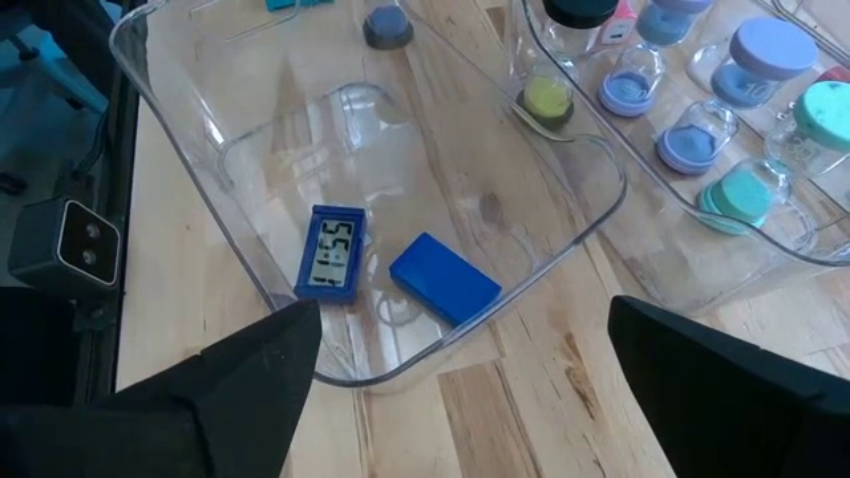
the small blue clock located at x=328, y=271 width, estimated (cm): 3
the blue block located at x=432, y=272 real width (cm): 4
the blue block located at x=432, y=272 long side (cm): 6
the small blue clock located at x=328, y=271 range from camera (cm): 26
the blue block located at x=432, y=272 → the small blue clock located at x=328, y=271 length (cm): 6
